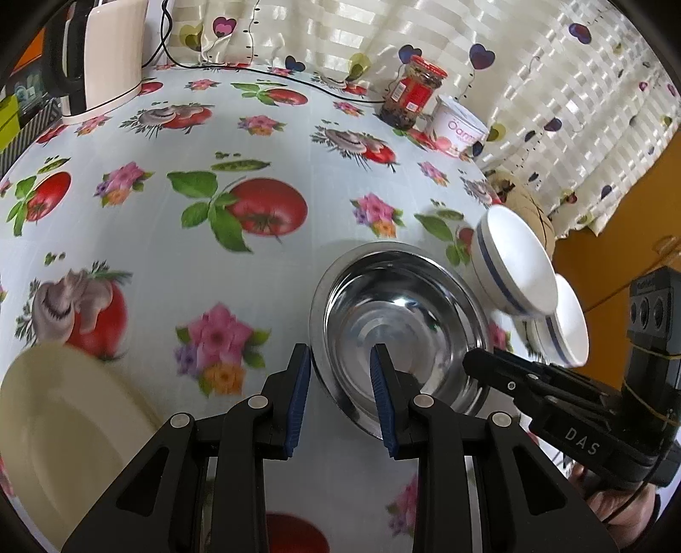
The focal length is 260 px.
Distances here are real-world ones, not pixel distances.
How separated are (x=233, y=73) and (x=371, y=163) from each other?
32.6 centimetres

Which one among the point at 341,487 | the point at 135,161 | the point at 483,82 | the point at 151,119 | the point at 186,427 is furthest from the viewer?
the point at 483,82

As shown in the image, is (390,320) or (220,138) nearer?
(390,320)

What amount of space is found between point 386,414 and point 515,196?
68.5cm

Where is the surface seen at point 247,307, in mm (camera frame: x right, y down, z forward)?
(-57, 14, 158)

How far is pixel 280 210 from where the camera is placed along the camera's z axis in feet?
0.668

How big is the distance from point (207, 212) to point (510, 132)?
27.00 inches

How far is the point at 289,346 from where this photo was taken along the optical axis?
157 mm

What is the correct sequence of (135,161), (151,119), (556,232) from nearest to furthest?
(135,161), (151,119), (556,232)

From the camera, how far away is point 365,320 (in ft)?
0.574

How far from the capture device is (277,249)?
0.608ft

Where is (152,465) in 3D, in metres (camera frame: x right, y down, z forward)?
(-0.052, 0.050, 0.046)

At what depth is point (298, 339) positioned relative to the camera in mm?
161

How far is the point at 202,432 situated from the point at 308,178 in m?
0.227

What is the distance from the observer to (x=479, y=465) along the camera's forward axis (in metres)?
0.061

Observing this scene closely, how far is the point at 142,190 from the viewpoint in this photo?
164mm

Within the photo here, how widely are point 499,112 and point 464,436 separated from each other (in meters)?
0.591

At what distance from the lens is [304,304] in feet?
0.569

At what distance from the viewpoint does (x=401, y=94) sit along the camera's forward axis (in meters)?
0.327

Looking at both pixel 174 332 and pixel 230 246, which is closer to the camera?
pixel 174 332

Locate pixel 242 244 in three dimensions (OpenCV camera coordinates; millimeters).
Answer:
(-69, -30, 178)

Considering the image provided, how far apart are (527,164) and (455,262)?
685 mm

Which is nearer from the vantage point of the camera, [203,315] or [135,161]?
[203,315]
